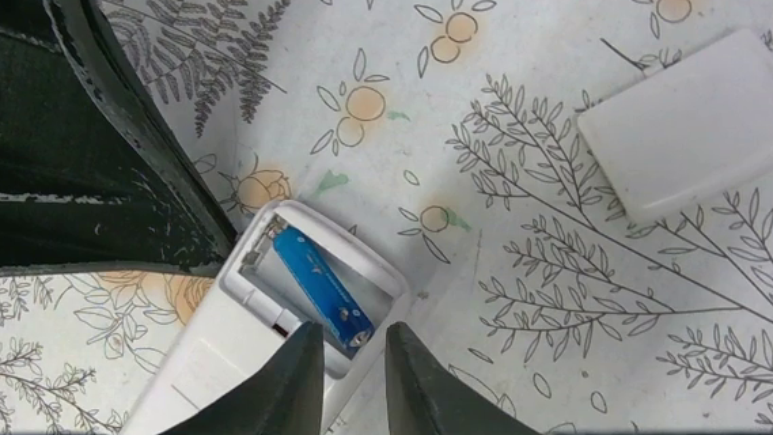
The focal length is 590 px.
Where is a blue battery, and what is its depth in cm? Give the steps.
Pixel: (344, 317)
Edges: (281, 231), (363, 343)
Span in pixels = sqrt((363 - 281)**2 + (343 - 231)**2) = 139 px
True span ~ 4.1 cm
Distance = focal length * true span / span in pixels = 590 * 4.1 / 139 = 17.4 cm
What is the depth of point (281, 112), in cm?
19.4
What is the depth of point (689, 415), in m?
0.155
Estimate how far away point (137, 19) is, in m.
0.213
